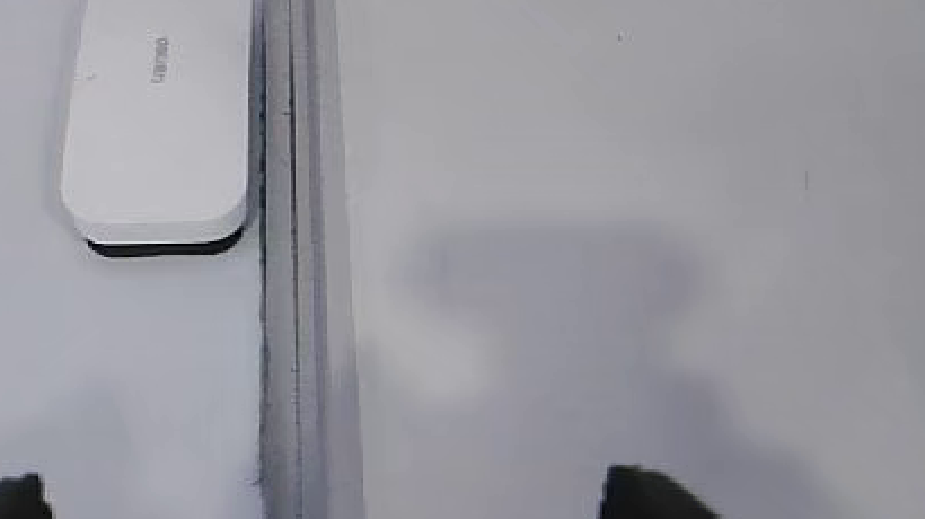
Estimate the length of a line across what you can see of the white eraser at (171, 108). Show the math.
Real size ≈ 6.2 cm
Opposite edges: (70, 106), (250, 110)
Size in pixels = sqrt((250 - 70)^2 + (110 - 106)^2) = 180 px
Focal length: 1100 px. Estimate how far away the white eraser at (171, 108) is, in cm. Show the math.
Depth = focal length * real size / size in pixels = 1100 * 6.2 / 180 = 37.9 cm
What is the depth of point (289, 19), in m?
0.450
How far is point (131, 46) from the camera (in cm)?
39.8
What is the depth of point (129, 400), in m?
0.343
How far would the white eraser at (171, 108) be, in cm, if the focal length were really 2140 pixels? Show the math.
Depth = focal length * real size / size in pixels = 2140 * 6.2 / 180 = 73.7 cm
